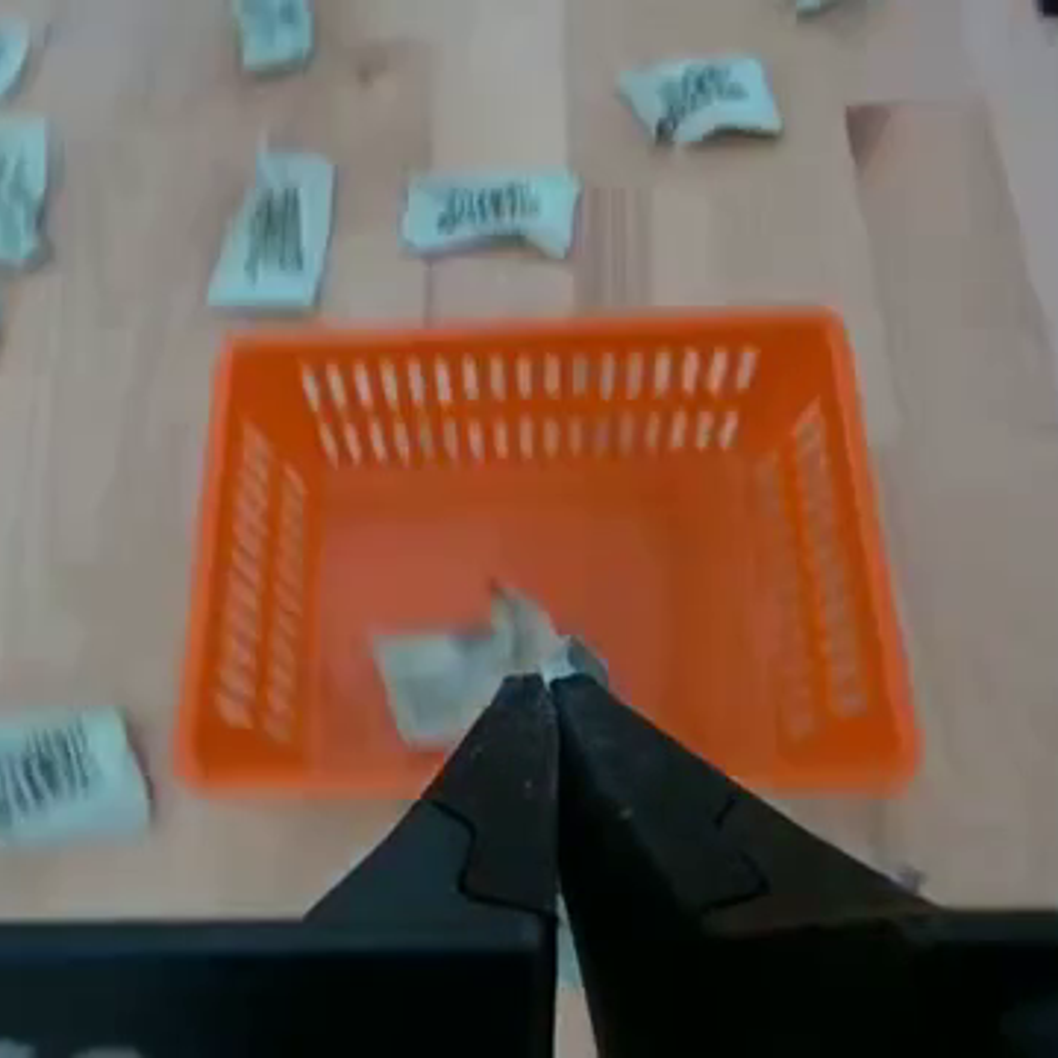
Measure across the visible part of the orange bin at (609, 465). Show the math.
True size ~ 15.0 cm
Edges: (199, 557), (883, 550)
Size in pixels = sqrt((883 - 199)**2 + (557 - 550)**2) = 684 px
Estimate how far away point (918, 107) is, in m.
0.320
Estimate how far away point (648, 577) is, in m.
0.262
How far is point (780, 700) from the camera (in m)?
0.242
